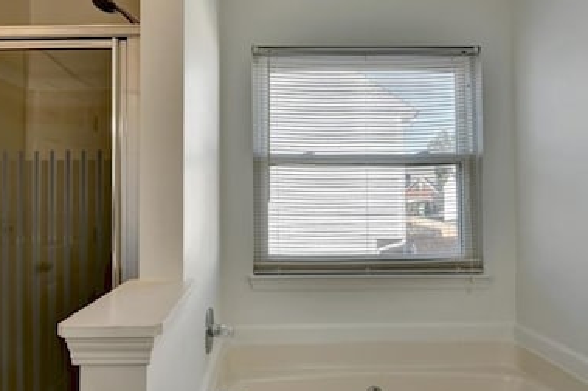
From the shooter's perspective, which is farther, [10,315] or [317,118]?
[317,118]

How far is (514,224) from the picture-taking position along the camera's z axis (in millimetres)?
2300

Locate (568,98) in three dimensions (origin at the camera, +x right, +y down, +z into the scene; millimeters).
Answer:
(1062, -376, 1895)

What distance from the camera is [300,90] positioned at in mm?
2241

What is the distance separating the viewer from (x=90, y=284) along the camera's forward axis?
4.27 ft

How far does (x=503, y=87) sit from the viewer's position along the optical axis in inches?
91.3

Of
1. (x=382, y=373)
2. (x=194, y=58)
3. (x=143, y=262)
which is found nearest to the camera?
(x=143, y=262)

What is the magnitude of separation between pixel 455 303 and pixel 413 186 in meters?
0.58

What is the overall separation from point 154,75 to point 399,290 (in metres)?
1.57

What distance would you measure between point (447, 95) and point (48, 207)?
1.78 meters

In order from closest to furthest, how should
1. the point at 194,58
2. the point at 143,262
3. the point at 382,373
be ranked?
the point at 143,262 → the point at 194,58 → the point at 382,373

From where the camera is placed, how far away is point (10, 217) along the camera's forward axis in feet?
4.21

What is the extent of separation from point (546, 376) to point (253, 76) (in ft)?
5.85

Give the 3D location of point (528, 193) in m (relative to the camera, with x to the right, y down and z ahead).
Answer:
(1.05, -0.01, 2.19)

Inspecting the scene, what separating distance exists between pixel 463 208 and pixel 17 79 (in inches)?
73.7

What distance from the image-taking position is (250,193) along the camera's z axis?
7.33 ft

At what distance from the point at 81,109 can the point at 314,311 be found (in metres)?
1.39

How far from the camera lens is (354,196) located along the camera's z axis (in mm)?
2250

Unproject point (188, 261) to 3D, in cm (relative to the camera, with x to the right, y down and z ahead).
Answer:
(-28, 18, 127)

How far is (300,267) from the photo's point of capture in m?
2.22

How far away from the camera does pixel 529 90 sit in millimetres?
2166

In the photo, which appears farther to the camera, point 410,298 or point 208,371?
point 410,298

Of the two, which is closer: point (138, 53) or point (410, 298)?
point (138, 53)
